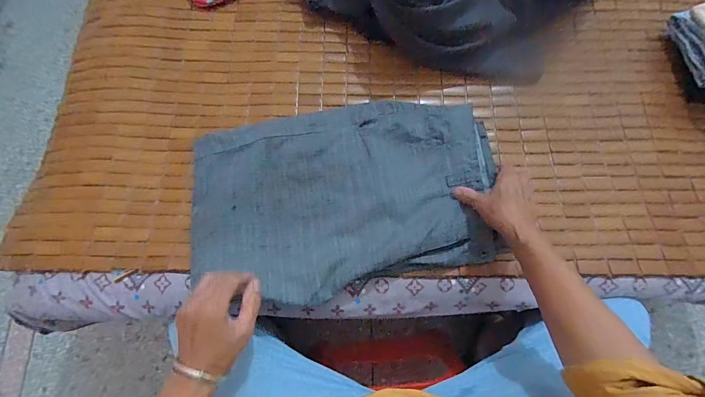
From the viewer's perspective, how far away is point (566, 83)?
59.1 centimetres

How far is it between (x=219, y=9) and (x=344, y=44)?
246mm

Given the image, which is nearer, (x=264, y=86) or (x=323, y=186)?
(x=323, y=186)

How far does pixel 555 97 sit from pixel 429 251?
0.352m

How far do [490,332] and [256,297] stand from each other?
60.6 cm

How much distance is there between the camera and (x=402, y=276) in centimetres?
49.9

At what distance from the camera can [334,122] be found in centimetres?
55.2

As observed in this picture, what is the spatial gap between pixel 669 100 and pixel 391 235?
52.8 centimetres

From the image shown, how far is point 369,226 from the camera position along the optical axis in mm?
498

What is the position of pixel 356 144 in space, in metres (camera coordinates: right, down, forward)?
(0.006, -0.081, 0.536)

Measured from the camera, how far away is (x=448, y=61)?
1.925 feet

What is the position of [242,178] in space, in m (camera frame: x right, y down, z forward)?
(-0.161, -0.029, 0.521)

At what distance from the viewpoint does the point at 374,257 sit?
47.8 centimetres

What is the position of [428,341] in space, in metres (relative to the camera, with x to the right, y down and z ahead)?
(0.184, 0.347, 0.858)

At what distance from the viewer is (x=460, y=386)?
42.9cm

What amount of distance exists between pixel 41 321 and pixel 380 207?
1.726ft

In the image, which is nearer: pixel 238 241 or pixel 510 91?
pixel 238 241

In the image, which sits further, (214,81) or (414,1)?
(214,81)

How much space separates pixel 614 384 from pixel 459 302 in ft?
0.738

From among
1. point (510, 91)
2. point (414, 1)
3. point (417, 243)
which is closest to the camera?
point (417, 243)

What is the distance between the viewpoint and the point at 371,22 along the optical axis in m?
0.591

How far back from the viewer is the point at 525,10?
21.92 inches

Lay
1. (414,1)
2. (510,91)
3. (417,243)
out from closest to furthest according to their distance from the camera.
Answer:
(417,243) → (414,1) → (510,91)
